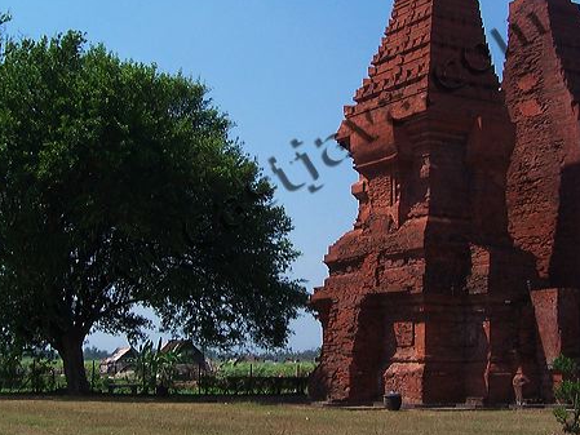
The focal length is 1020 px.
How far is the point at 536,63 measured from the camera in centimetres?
2710

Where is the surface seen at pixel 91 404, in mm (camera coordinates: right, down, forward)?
(-4502, 4238, 23080)

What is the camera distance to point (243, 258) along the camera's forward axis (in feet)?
106

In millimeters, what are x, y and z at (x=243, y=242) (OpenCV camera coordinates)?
(-1489, 784, 32649)

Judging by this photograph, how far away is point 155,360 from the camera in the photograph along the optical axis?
37.8 m

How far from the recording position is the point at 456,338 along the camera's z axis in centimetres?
2207

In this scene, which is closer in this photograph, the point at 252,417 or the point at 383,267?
the point at 252,417

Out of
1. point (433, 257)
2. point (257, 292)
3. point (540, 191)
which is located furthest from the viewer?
point (257, 292)

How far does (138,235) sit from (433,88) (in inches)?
405

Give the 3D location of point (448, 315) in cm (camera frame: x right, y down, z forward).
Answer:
(342, 212, 2208)

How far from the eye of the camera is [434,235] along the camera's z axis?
73.5 ft

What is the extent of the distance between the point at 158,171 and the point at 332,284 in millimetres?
6624

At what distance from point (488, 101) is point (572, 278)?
5246 mm

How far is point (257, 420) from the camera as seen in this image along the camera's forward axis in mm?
17926

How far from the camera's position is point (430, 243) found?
22274mm

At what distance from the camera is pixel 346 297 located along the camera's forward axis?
77.6 feet

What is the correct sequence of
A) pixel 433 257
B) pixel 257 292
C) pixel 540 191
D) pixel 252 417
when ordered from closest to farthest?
1. pixel 252 417
2. pixel 433 257
3. pixel 540 191
4. pixel 257 292

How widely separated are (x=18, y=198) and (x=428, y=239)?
39.2 feet

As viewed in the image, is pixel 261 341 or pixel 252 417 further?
pixel 261 341

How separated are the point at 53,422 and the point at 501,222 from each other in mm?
11958

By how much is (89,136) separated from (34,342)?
927cm

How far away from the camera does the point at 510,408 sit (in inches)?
805

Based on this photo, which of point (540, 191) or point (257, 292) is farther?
point (257, 292)
